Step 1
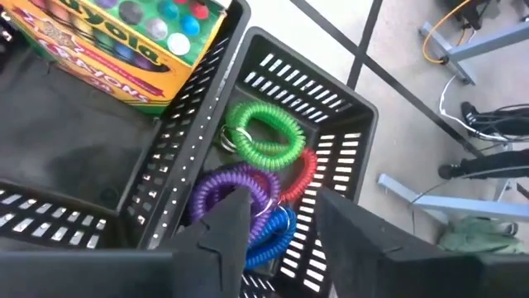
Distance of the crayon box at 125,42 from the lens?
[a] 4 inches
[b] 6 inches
[a] 4 inches
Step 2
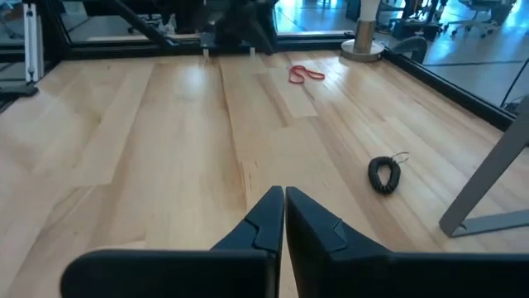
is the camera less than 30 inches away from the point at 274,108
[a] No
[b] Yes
[b] Yes
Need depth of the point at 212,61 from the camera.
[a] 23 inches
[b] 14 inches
[a] 23 inches
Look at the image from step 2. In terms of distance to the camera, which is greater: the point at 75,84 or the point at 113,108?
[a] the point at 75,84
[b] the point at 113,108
[a] the point at 75,84
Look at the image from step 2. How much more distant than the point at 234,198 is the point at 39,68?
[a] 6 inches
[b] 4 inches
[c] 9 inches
[c] 9 inches
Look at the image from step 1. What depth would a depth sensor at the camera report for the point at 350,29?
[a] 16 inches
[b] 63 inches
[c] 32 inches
[b] 63 inches
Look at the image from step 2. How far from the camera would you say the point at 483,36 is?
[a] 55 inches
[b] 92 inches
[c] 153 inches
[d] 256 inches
[c] 153 inches
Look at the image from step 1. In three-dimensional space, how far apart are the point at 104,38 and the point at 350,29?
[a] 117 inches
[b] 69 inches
[b] 69 inches
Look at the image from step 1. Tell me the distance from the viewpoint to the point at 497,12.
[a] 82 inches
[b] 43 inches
[a] 82 inches
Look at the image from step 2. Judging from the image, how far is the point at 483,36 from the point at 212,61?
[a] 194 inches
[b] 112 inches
[a] 194 inches
